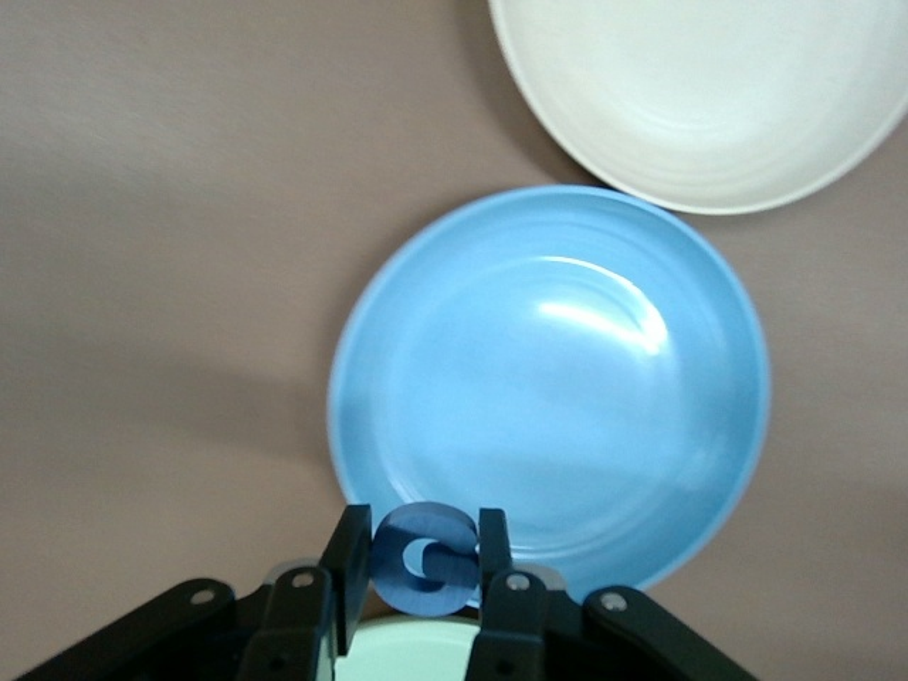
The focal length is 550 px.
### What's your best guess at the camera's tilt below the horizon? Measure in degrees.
79°

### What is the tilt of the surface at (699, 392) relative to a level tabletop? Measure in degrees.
22°

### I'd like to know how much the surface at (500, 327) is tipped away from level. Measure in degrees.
1°

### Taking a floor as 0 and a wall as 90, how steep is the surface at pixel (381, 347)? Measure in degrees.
31°

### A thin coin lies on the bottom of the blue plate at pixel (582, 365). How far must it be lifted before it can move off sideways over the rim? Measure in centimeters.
2.1 cm

